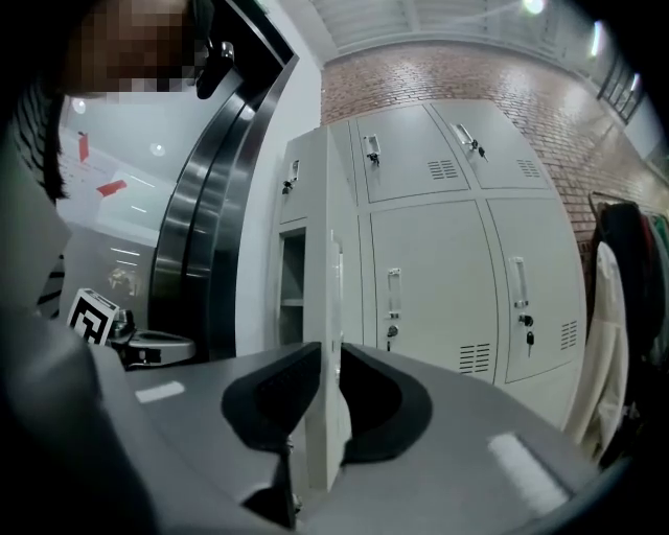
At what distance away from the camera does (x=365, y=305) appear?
338mm

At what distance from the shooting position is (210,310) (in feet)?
0.971

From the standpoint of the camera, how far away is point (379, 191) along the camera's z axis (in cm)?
37.8

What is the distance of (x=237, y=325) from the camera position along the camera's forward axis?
1.227 feet

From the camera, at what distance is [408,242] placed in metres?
0.328

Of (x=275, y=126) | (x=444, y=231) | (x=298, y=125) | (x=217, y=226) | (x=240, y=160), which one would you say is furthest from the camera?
(x=298, y=125)

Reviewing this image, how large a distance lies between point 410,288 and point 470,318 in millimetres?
140

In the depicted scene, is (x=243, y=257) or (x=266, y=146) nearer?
(x=243, y=257)

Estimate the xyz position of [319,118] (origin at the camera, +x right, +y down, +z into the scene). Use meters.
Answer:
(-0.142, -1.334, 1.123)

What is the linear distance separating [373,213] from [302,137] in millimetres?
519

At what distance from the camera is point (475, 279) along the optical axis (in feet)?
0.847

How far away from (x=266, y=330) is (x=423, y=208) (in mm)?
543

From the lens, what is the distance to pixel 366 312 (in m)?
0.333

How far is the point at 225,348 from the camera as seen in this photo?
30.9 centimetres

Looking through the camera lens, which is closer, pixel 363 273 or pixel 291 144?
pixel 363 273

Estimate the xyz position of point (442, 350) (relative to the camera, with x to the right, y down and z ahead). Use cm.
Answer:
(21.4, 17.0, 25.7)

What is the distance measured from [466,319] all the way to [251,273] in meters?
0.553
